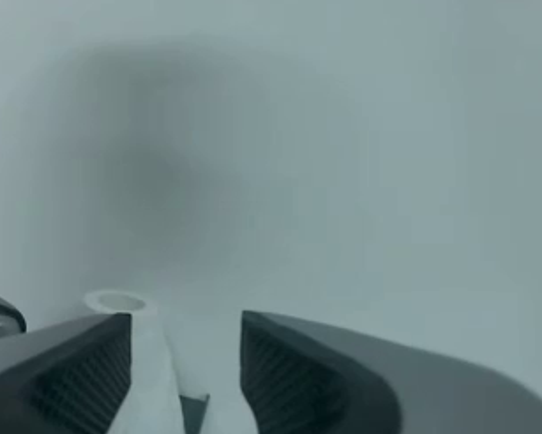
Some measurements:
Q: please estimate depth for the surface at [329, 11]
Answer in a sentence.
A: Seen from the camera, the surface at [329, 11] lies at a depth of 0.269 m.
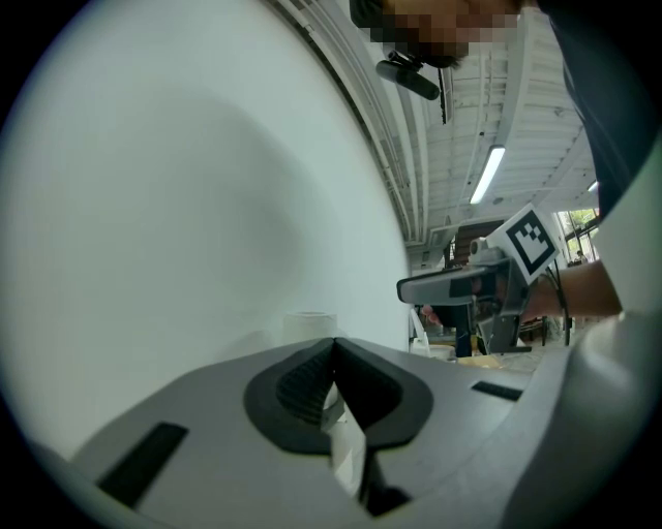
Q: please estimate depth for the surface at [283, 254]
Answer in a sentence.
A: Seen from the camera, the surface at [283, 254] lies at a depth of 0.215 m.
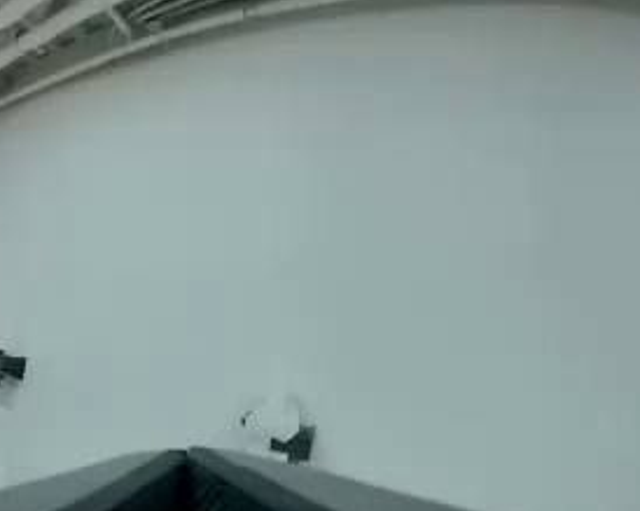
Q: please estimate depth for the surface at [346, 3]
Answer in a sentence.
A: Seen from the camera, the surface at [346, 3] lies at a depth of 1.218 m.
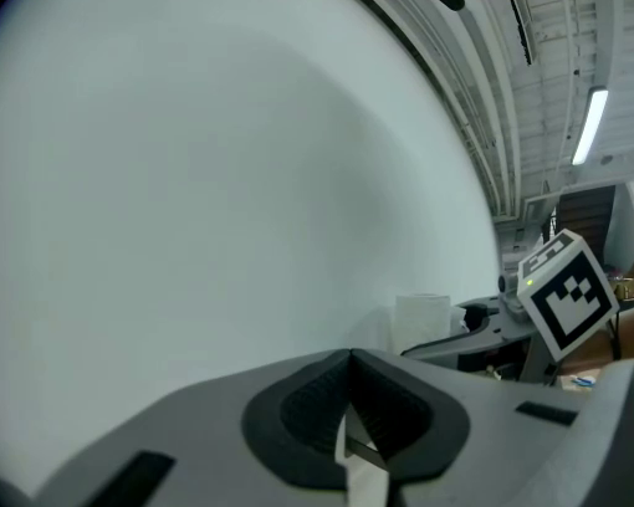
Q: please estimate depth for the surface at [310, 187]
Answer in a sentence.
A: Seen from the camera, the surface at [310, 187] lies at a depth of 0.176 m.
